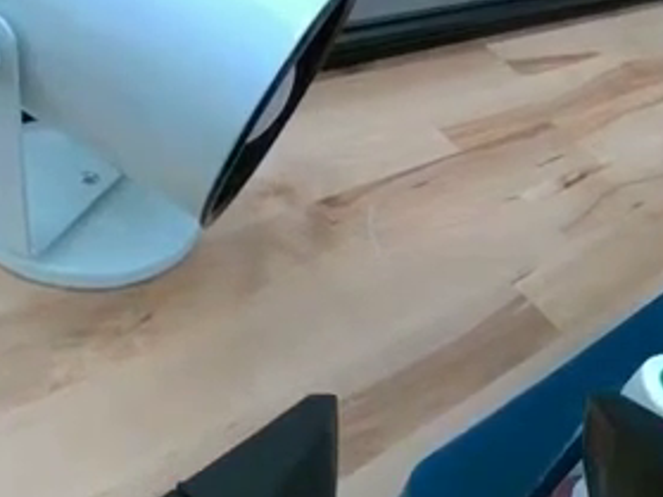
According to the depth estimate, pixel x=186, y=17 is 243 millimeters from the camera.
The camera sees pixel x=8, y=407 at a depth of 284 millimeters.
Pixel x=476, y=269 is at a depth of 396 millimeters.
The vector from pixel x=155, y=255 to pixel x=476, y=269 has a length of 161 millimeters.
